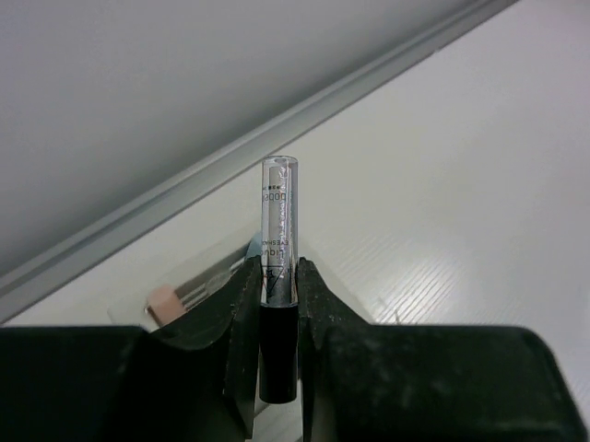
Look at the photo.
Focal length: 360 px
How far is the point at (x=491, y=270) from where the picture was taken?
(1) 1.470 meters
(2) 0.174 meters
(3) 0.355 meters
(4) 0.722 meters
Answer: 3
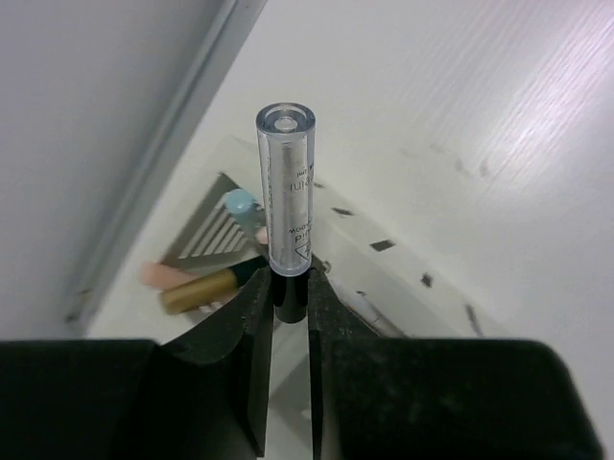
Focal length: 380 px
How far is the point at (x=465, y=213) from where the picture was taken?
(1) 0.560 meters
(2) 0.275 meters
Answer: 2
